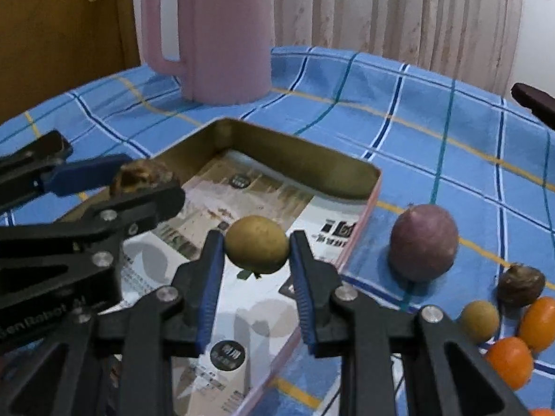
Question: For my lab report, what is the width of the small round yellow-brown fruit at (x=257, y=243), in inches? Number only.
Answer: 1

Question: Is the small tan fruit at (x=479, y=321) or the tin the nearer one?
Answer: small tan fruit

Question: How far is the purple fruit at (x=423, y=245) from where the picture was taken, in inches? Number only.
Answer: 6

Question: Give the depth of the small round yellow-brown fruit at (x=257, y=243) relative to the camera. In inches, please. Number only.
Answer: 4

